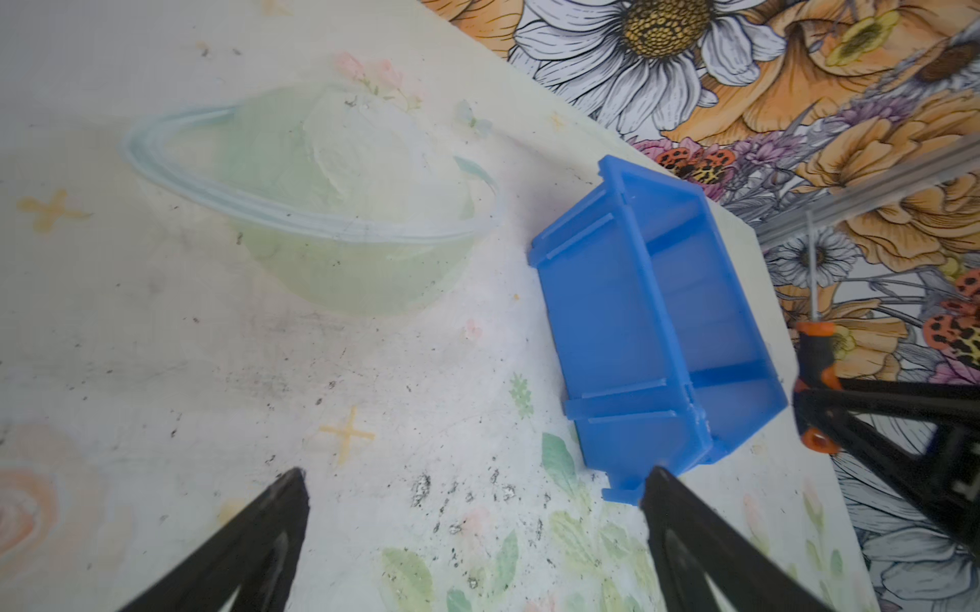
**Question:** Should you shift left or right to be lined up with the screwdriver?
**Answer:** right

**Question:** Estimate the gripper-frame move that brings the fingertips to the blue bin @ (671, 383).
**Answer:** right by 5.1 inches, then down by 2.4 inches, then forward by 4.5 inches

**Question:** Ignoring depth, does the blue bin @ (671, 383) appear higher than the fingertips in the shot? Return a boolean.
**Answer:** true

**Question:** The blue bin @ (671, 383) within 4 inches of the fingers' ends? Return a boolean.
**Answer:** false

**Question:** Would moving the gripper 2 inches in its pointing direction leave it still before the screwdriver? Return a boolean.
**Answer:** true

